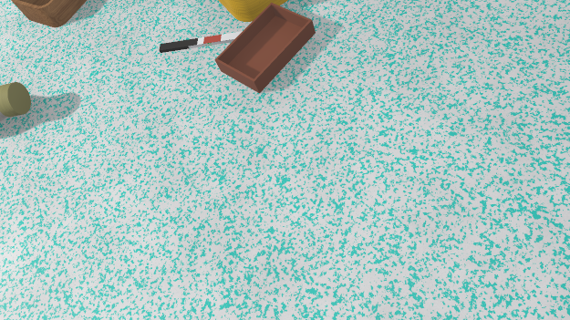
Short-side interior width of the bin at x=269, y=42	4 centimetres
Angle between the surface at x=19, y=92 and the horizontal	90°
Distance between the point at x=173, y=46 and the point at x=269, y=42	9 centimetres
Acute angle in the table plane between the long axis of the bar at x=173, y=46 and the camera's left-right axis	2°
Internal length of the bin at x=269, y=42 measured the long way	7 centimetres
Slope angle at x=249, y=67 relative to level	0°
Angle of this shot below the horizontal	58°
